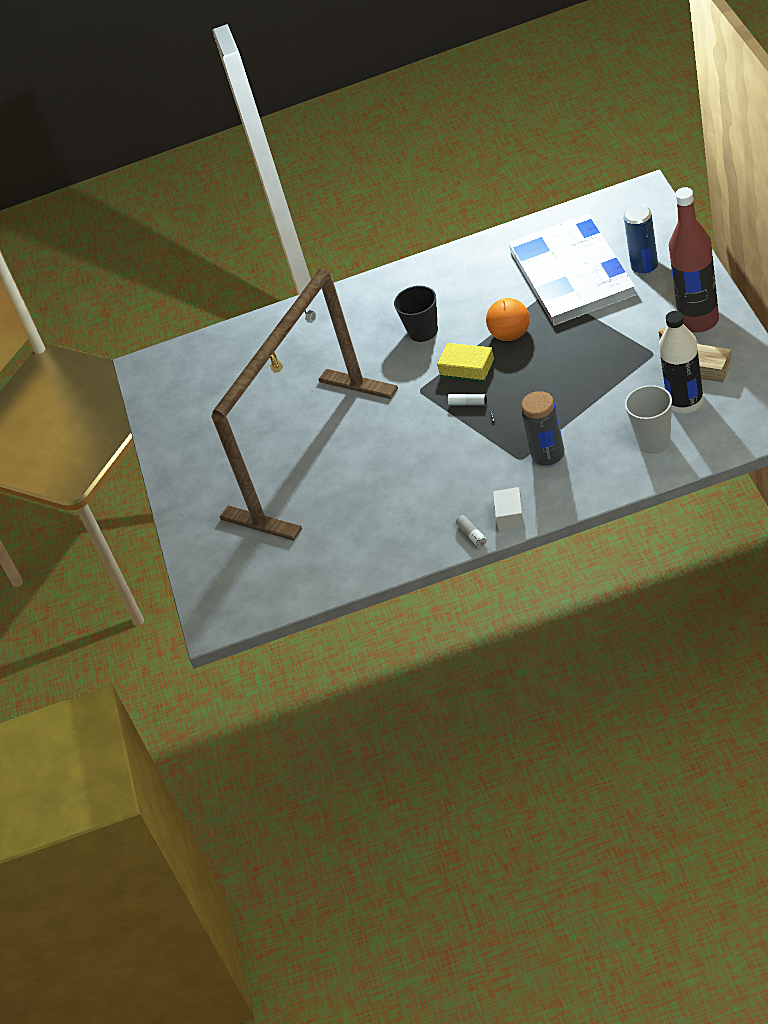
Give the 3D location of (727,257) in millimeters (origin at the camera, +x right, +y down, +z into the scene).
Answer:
(725, -537, 3926)

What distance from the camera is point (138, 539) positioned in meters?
4.701

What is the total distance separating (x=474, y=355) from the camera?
348.8 cm

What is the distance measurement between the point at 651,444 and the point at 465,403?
1.239ft

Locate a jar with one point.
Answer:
(542,428)

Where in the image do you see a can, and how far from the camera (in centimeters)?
[640,239], 352.6 centimeters

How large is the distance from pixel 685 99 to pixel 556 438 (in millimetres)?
2477

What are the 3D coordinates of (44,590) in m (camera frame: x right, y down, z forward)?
(-0.849, 0.196, 4.651)

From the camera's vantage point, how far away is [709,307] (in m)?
3.420

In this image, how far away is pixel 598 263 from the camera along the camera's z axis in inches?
141.98

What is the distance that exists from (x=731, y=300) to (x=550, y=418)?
0.510 meters

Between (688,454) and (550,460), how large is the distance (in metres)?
0.242

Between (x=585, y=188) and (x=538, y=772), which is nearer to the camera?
(x=538, y=772)

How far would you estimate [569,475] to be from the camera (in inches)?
129.43

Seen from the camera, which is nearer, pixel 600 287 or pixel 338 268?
pixel 600 287

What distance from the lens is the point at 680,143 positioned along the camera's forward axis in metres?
5.295

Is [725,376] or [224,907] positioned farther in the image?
[224,907]

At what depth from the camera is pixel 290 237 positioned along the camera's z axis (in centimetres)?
470.6

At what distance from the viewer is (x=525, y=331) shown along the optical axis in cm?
352.4
